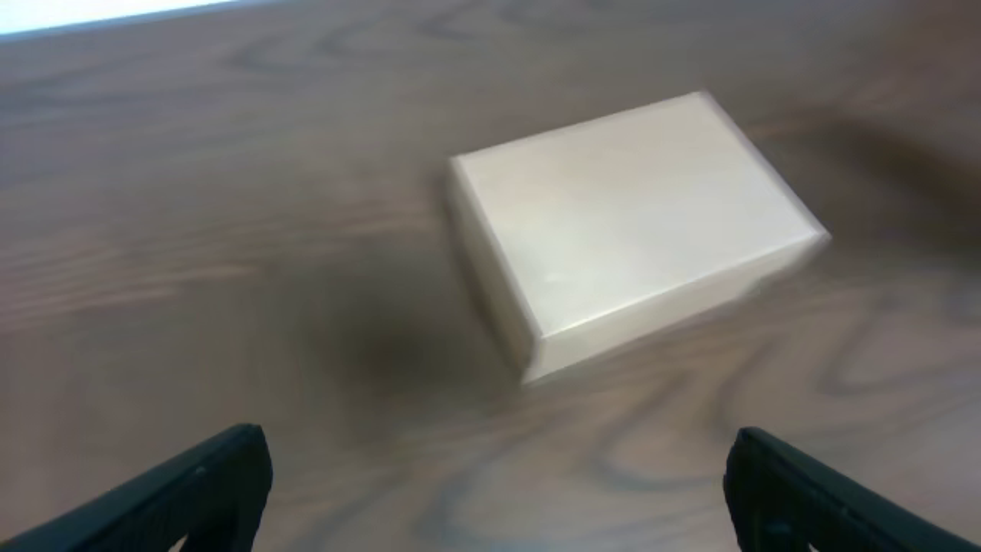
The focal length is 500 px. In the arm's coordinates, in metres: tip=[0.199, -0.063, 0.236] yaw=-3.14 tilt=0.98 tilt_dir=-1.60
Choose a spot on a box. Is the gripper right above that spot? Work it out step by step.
Box: at (629, 213)
Going straight down, the gripper lands at: (471, 527)
Gap right in the picture ~ 0.090 m
Gap up in the picture ~ 0.168 m
Picture right, in the arm's axes = (cos(yaw), sin(yaw)) = (cos(-3.14), sin(-3.14)) = (-1.000, -0.002)
Picture up, in the arm's axes = (-sin(yaw), cos(yaw)) = (0.002, -1.000)
Move = gap right * picture right + gap up * picture up = 0.090 * (-1.000, -0.002) + 0.168 * (0.002, -1.000) = (-0.090, -0.168) m
Goal = tip + move = (0.199, -0.063) + (-0.090, -0.168) = (0.109, -0.231) m
Distance to move = sqrt((-0.090)**2 + (-0.168)**2) = 0.191 m
Lined up (within 0.02 m)? 0.191 >= 0.02, so no
